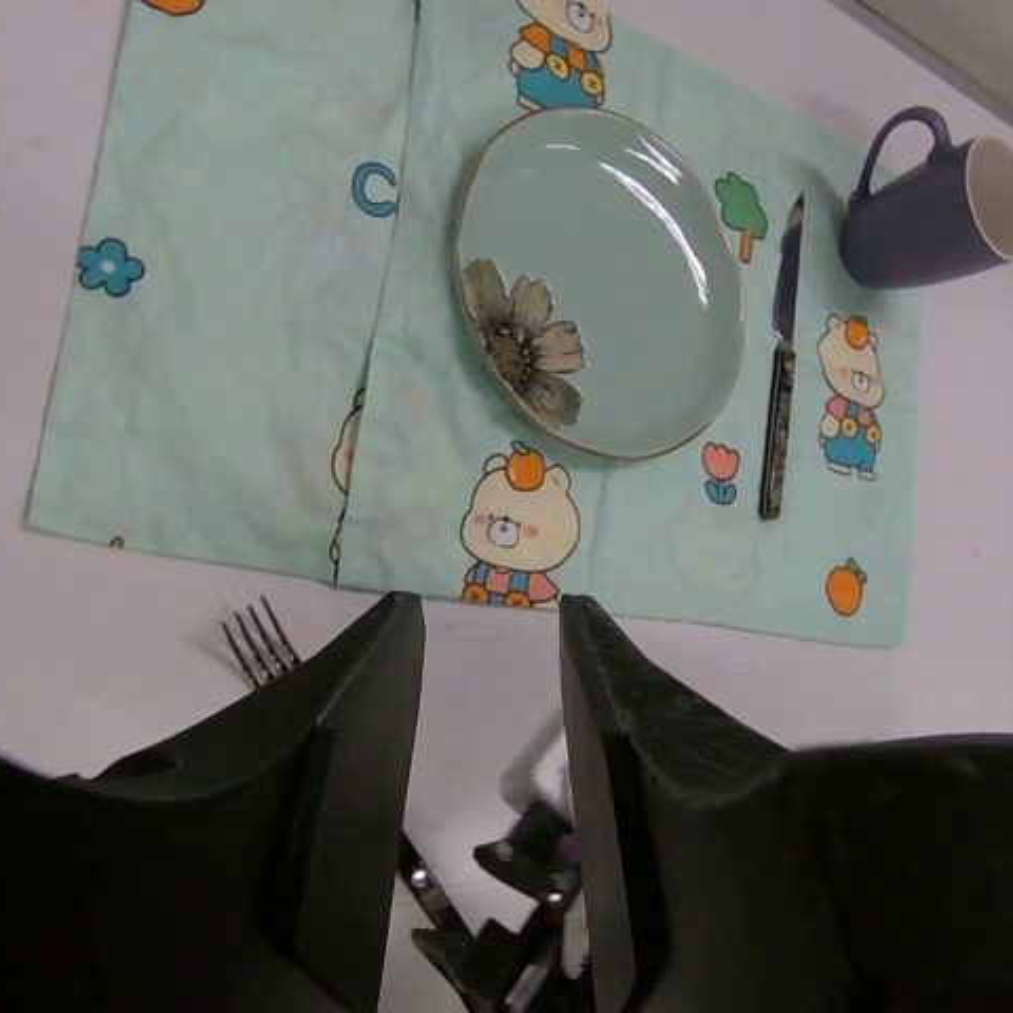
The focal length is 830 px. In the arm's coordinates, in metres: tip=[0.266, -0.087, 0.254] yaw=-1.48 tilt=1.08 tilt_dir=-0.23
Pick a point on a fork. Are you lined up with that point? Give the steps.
Fork: at (275, 655)
Where the gripper would land if it went straight down: (220, 609)
Offset right in the image ≈ 0.024 m
Offset up in the image ≈ -0.021 m
Image right, in the arm's axes = (cos(yaw), sin(yaw)) = (cos(-1.48), sin(-1.48)) = (0.091, -0.996)
Image up, in the arm's axes = (-sin(yaw), cos(yaw)) = (0.996, 0.091)
Move = offset right · image right + offset up · image up = 0.024 · (0.091, -0.996) + (-0.021) · (0.996, 0.091) = (-0.019, -0.026) m
New position = tip + move = (0.266, -0.087) + (-0.019, -0.026) = (0.247, -0.113) m
Length of the move = √((-0.019)² + (-0.026)²) = 0.032 m
Lined up (within 0.02 m)? 0.032 ≥ 0.02, so no
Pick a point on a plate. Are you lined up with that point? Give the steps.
Plate: at (600, 294)
Where the gripper would land if it went straight down: (220, 609)
Offset right in the image ≈ 0.203 m
Offset up in the image ≈ 0.177 m
Image right, in the arm's axes = (cos(yaw), sin(yaw)) = (cos(-1.48), sin(-1.48)) = (0.091, -0.996)
Image up, in the arm's axes = (-sin(yaw), cos(yaw)) = (0.996, 0.091)
Move = offset right · image right + offset up · image up = 0.203 · (0.091, -0.996) + 0.177 · (0.996, 0.091) = (0.195, -0.186) m
New position = tip + move = (0.266, -0.087) + (0.195, -0.186) = (0.461, -0.273) m
Length of the move = √(0.195² + (-0.186)²) = 0.269 m
Lined up (within 0.02 m)? 0.269 ≥ 0.02, so no
